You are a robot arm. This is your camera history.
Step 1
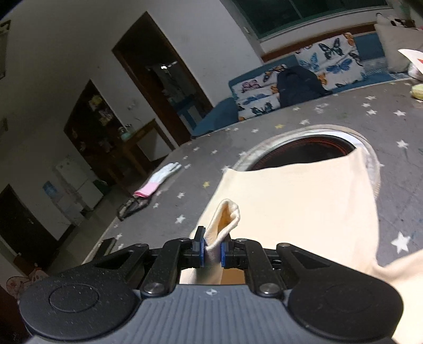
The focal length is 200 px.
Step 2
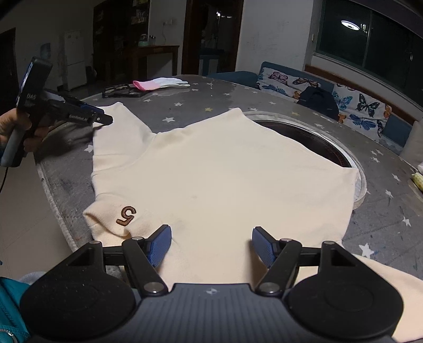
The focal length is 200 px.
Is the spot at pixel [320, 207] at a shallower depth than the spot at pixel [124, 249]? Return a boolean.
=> False
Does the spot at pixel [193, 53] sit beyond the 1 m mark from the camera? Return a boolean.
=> True
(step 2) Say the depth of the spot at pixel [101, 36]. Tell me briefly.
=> 2.9 m.
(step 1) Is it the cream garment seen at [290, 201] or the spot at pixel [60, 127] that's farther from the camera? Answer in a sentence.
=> The spot at pixel [60, 127] is further.
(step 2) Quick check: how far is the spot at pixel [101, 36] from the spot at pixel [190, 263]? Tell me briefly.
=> 4.9 m
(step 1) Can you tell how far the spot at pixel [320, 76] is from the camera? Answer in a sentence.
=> The depth is 1.3 m.
